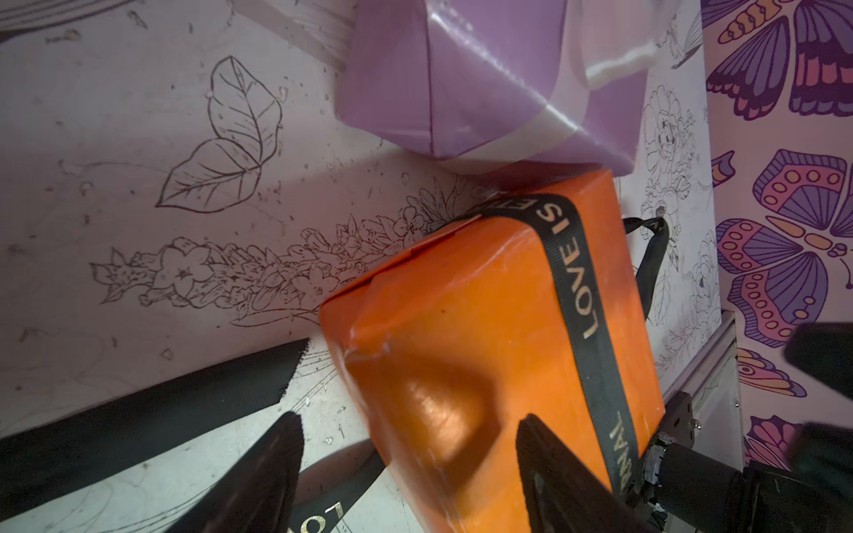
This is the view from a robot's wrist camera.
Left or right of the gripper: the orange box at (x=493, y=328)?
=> right
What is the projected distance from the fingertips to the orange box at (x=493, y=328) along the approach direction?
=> 2 centimeters
